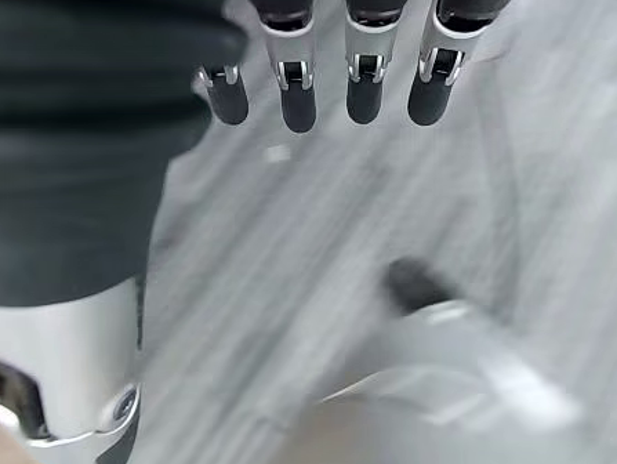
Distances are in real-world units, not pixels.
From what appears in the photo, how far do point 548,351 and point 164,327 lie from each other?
539mm

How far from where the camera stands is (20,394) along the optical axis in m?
0.064

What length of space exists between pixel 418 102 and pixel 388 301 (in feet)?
1.597

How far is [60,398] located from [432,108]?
160 millimetres

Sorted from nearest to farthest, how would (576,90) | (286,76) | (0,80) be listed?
1. (0,80)
2. (286,76)
3. (576,90)

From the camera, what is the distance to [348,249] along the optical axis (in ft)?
2.109

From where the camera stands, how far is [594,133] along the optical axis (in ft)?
2.306

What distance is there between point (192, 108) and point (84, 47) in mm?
20

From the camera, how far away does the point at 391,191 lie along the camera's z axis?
0.664 m

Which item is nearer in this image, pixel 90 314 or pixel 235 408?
pixel 90 314

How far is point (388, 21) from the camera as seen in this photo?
0.489ft

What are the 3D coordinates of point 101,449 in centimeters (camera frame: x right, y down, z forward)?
(-4.1, 4.3, 8.4)

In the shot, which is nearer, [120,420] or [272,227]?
[120,420]

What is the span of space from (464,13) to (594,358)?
2.231 feet

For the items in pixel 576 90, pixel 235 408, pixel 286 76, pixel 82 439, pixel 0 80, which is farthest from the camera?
pixel 576 90

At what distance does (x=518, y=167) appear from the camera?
2.241 ft

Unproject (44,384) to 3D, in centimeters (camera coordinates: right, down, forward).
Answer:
(-4.0, 2.3, 6.5)

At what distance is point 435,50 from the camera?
0.457ft

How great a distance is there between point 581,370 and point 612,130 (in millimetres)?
373

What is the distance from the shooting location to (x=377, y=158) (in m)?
0.673

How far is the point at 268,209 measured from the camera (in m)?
0.648

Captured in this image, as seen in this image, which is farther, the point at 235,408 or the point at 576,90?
the point at 576,90

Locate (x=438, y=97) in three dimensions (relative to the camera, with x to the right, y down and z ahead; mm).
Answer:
(50, -52, 168)
